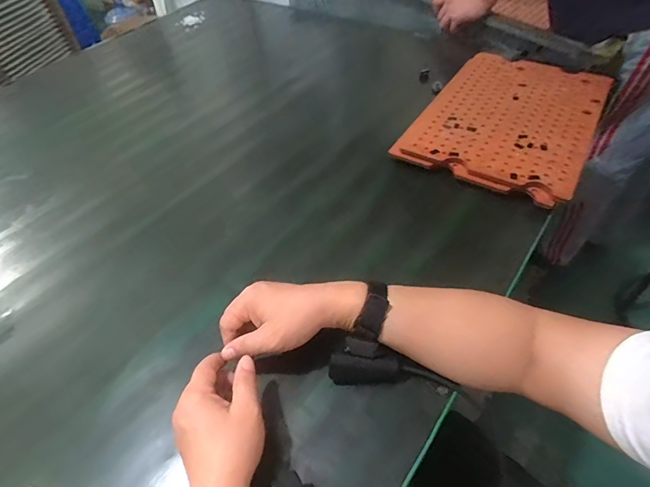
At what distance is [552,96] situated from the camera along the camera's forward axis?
0.64 metres

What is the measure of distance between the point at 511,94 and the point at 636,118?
322 mm

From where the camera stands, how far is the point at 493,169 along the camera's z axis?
1.853 ft

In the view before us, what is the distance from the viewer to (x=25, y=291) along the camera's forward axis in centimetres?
51.9

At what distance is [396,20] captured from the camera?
3.589 ft

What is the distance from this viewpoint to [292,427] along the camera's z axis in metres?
0.38

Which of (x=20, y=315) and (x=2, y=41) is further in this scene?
(x=2, y=41)

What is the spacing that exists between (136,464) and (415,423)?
269 mm

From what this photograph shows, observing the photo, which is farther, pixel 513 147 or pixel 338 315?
pixel 513 147

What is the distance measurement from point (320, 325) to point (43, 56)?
220.9 centimetres

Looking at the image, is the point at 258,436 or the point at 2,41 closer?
the point at 258,436

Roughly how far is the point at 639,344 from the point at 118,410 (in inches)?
18.66

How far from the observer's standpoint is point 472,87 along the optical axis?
70.2 cm

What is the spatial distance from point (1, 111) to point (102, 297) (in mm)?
610

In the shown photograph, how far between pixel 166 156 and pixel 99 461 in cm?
90.7

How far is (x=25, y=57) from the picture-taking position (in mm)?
1802

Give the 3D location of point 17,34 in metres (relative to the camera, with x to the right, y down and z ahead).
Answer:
(-1.377, -0.934, 1.766)

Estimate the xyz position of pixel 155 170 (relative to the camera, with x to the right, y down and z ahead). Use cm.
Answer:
(-48.9, -21.1, 114.0)

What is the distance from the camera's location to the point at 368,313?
38.9cm

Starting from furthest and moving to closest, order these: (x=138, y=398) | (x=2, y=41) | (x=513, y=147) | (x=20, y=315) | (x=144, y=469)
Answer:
(x=2, y=41) > (x=513, y=147) > (x=20, y=315) > (x=138, y=398) > (x=144, y=469)

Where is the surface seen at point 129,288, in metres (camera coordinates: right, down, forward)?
(-0.254, 0.058, 0.512)

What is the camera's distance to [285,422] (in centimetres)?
38.4

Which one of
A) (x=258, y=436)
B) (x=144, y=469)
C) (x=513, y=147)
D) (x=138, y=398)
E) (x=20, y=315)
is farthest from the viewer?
(x=513, y=147)
